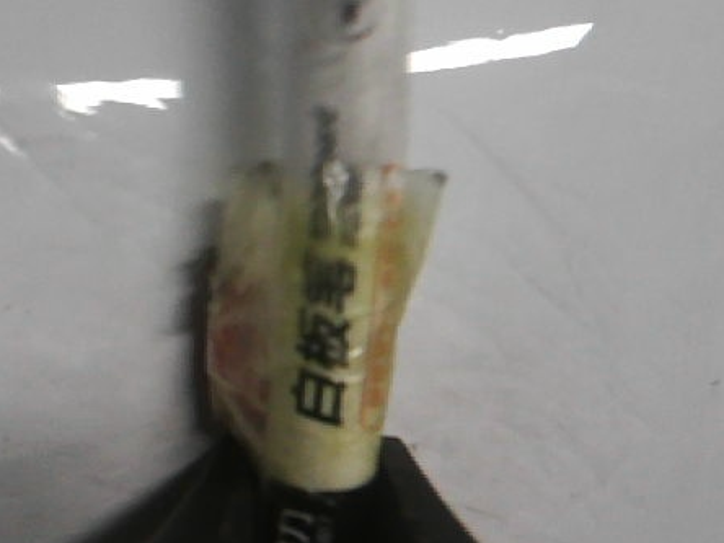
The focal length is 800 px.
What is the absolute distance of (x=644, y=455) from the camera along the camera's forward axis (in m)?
0.158

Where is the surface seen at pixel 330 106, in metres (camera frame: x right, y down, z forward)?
(-0.003, -0.017, 0.084)

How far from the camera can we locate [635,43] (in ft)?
0.425

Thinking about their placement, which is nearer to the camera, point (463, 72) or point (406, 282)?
point (406, 282)

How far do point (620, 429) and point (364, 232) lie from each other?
3.47 inches

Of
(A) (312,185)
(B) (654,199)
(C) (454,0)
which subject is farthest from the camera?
(B) (654,199)

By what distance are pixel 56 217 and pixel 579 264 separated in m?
0.084

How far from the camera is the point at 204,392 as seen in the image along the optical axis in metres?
0.110

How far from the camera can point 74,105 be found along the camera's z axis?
91 mm

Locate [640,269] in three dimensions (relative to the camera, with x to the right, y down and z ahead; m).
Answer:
(0.048, 0.000, 0.144)

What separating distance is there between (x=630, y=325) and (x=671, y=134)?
0.034 meters

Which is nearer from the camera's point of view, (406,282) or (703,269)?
(406,282)

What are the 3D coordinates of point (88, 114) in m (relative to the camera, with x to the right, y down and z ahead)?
(-0.032, -0.018, 0.092)

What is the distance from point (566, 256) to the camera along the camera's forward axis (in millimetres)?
135

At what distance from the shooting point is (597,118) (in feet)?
0.426

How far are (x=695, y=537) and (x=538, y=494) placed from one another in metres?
0.048

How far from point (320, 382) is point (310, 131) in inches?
1.08

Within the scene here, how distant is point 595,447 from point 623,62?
6.8cm

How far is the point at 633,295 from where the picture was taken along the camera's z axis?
0.474 ft

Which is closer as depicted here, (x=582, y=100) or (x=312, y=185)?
(x=312, y=185)

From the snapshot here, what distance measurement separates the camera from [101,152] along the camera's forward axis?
0.094m

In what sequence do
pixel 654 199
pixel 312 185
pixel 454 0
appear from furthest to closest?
1. pixel 654 199
2. pixel 454 0
3. pixel 312 185

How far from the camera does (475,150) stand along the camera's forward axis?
12.0cm
